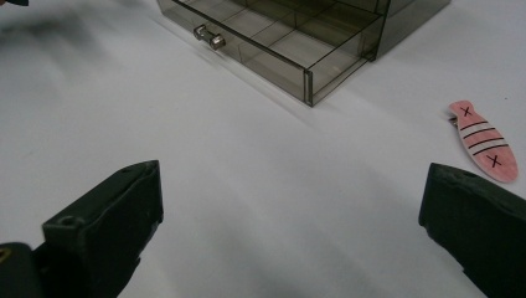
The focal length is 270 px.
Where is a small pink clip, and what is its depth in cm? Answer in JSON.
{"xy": [481, 139], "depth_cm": 15.7}
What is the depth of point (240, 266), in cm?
13.1
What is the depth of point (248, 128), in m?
0.19
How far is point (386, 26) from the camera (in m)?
0.19
